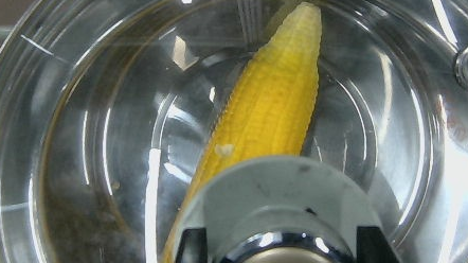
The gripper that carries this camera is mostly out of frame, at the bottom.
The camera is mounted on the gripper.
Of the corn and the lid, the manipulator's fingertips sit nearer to the corn.
